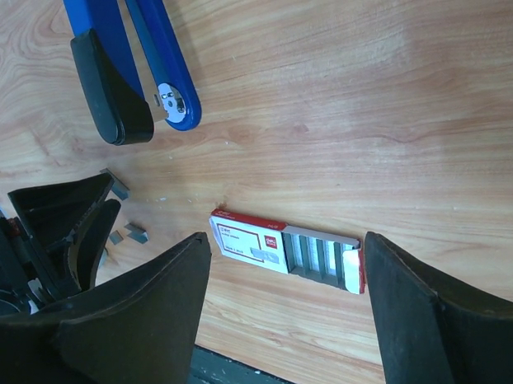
how much left or right till im lined up with the stapler at [119, 107]
[1] right 3.6 inches
[2] left 3.6 inches
Answer: [2] left 3.6 inches
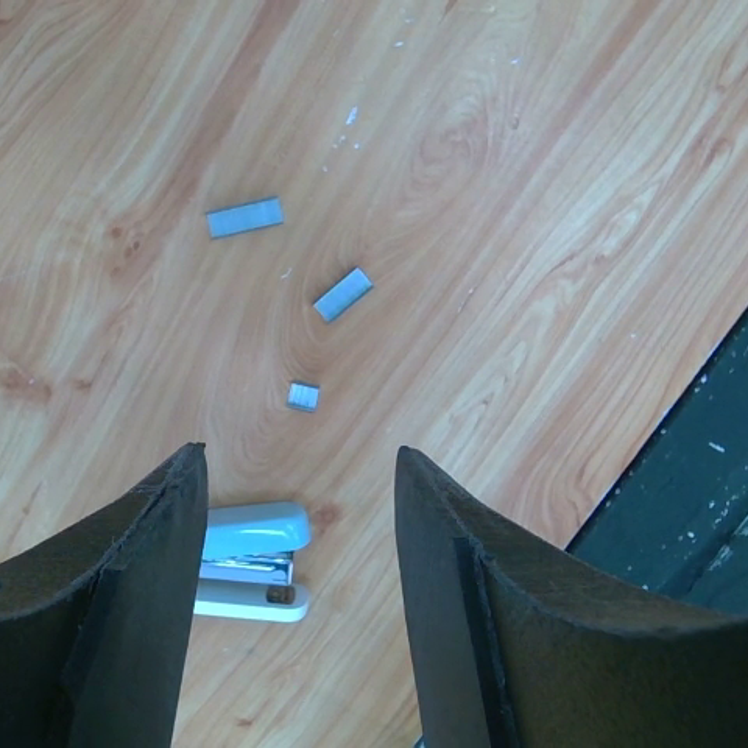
how much left or right till im lined up with the stapler at [250, 591]
[1] right 1.0 inches
[2] left 1.0 inches
Answer: [2] left 1.0 inches
